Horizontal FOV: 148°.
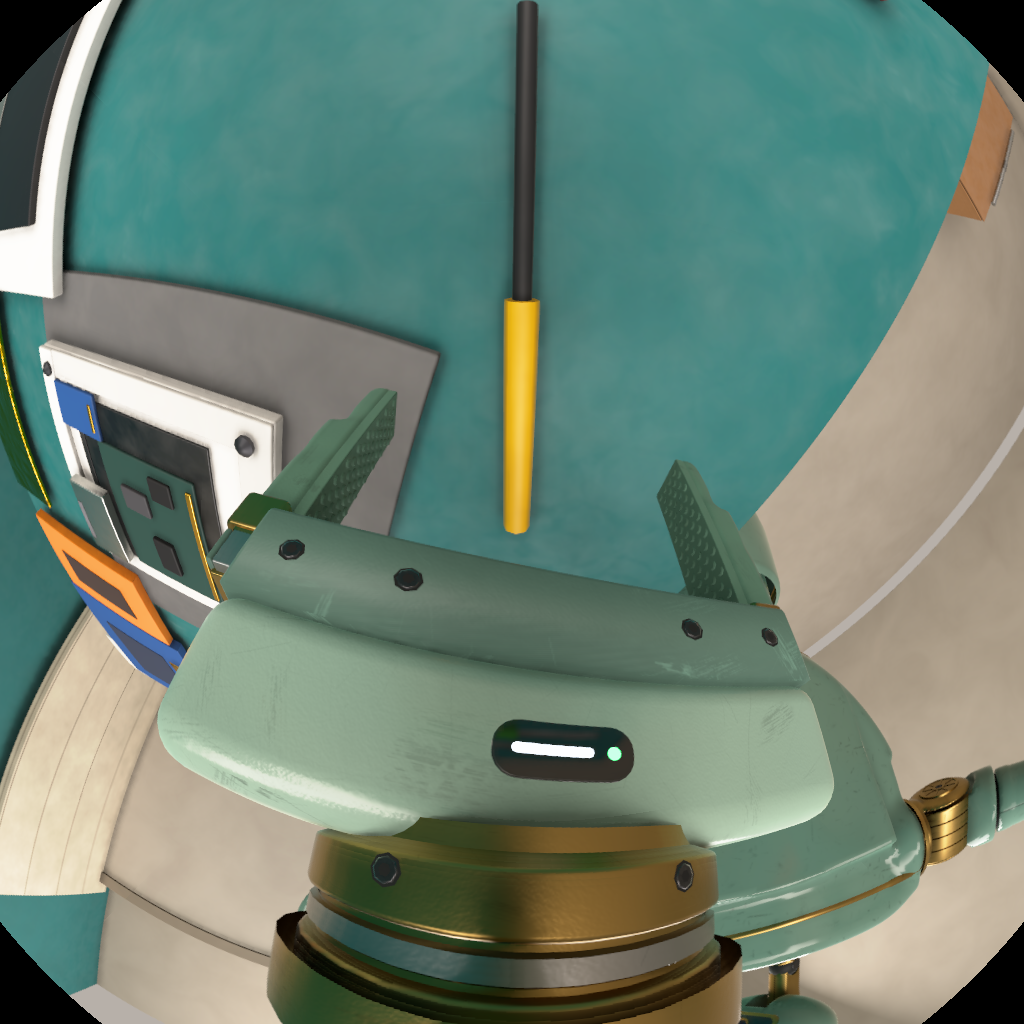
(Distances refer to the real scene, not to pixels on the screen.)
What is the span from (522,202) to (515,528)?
195 millimetres

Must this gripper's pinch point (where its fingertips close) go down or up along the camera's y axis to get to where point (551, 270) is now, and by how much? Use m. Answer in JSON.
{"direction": "up", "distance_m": 0.097}

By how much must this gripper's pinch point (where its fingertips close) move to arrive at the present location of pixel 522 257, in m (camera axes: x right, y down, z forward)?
(-0.004, -0.094, 0.010)

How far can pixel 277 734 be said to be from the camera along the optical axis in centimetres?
3.6

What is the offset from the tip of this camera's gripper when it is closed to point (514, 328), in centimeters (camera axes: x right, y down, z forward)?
(-0.8, -6.5, 3.1)

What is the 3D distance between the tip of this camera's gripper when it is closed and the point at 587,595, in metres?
0.093

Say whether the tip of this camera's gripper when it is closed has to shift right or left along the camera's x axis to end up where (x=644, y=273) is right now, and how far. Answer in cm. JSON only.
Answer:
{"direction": "right", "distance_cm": 5.9}

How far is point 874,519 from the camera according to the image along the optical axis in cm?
115.7

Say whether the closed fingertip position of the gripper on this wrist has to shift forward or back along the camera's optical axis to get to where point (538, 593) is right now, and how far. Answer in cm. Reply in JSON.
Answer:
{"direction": "back", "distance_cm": 8.6}

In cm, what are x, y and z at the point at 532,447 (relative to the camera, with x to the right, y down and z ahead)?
(1.2, -3.8, 23.2)

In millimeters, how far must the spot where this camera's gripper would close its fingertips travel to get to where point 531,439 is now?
78

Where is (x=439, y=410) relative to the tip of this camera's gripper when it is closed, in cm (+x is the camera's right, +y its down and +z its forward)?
(-5.3, -3.5, 8.1)

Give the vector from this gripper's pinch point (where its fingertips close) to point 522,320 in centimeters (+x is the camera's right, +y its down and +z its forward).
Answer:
(-0.4, -6.7, 2.8)

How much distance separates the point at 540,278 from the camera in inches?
7.02

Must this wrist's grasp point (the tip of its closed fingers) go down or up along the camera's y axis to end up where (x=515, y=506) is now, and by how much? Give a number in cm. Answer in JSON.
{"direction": "down", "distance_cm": 2.3}

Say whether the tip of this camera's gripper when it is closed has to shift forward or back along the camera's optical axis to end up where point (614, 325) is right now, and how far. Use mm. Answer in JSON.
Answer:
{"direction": "forward", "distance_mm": 41}

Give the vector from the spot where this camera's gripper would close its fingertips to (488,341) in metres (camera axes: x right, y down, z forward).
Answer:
(-0.022, -0.067, 0.052)

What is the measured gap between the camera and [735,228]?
0.479 feet
